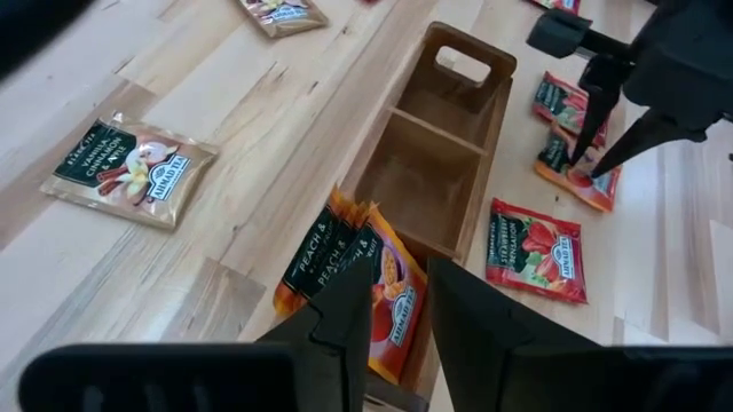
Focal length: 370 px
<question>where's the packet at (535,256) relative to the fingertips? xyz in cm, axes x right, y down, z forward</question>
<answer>(10.8, 1.5, 15.3)</answer>
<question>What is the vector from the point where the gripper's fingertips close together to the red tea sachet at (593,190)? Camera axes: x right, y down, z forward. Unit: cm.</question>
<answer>(17.8, -3.5, 19.9)</answer>
